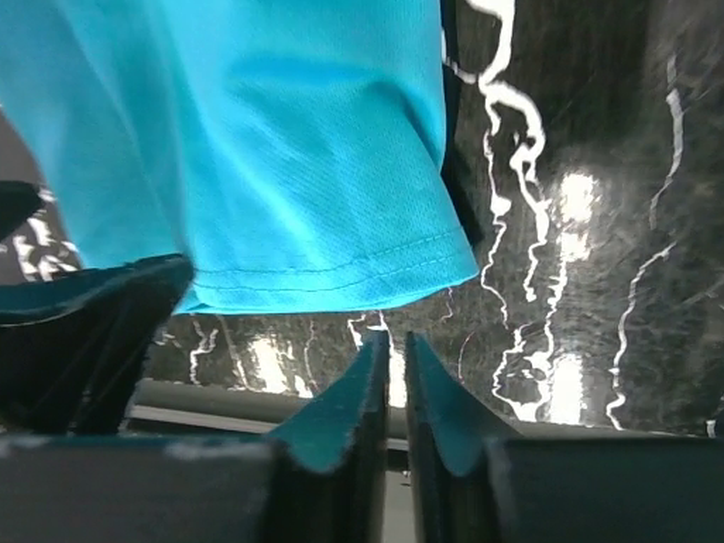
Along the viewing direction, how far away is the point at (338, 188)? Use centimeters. The point at (338, 188) sits about 18.1 cm away.
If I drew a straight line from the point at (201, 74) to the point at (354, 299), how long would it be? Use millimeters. About 87 mm apart.
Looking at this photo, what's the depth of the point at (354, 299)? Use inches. Looks like 7.6 in.
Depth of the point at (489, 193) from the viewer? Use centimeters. It's 19.0 cm away.
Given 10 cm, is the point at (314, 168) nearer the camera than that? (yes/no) no
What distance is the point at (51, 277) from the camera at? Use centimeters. Approximately 28.3 cm.
